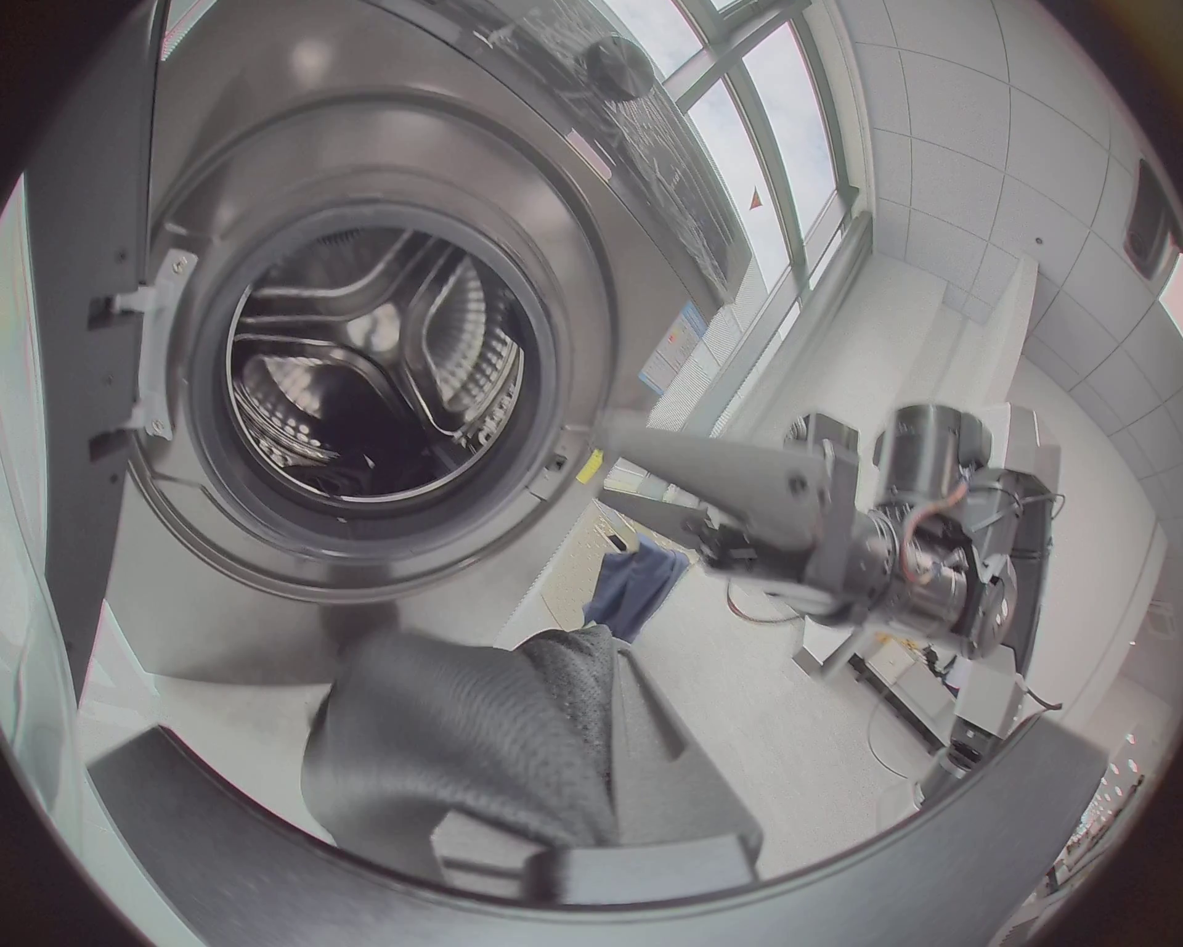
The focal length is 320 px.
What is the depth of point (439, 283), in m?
0.415
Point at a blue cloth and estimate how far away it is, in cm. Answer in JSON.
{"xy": [634, 583], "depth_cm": 63.4}
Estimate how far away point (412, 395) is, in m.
0.499
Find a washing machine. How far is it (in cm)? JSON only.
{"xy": [482, 205], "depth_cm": 18.0}
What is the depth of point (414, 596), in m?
0.365
